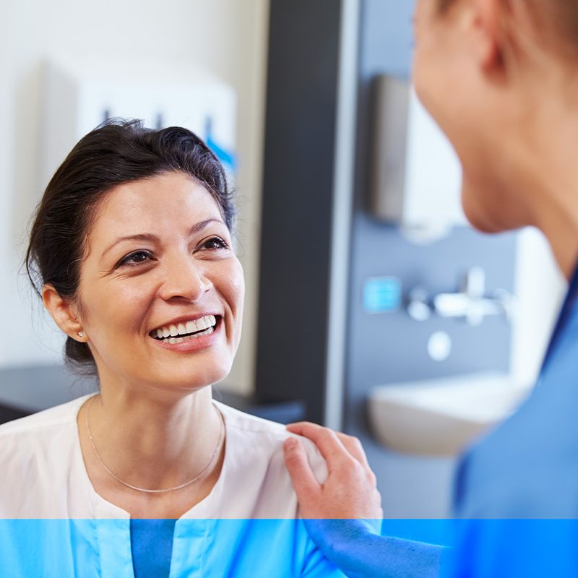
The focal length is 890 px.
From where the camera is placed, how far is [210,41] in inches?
107

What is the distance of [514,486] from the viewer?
55 centimetres

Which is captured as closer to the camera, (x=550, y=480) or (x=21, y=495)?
(x=550, y=480)

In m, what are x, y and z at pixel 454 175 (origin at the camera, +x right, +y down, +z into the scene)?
(0.52, -0.36, 2.80)

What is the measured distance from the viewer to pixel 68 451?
4.26 feet

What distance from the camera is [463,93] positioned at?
0.66 m

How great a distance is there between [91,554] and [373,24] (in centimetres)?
197

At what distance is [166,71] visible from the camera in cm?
256

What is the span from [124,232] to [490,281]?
6.98ft

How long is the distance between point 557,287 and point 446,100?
3.12 meters

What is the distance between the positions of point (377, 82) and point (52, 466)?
180cm

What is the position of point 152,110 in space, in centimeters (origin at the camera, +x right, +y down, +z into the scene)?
(-37, -48, 239)

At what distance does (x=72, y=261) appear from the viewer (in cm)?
128

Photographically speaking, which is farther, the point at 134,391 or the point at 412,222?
the point at 412,222

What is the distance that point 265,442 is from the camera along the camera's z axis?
1370 mm

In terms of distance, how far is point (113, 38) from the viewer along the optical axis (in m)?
2.48

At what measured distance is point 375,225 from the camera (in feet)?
9.14

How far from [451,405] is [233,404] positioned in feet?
2.90

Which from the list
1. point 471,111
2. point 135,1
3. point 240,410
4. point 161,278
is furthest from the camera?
point 135,1

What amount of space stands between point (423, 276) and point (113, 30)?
124 cm

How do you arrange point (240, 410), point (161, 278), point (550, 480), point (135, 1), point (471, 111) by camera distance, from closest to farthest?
1. point (550, 480)
2. point (471, 111)
3. point (161, 278)
4. point (240, 410)
5. point (135, 1)

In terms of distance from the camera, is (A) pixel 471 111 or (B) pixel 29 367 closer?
(A) pixel 471 111

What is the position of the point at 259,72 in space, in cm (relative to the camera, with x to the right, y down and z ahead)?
(-10, -70, 288)
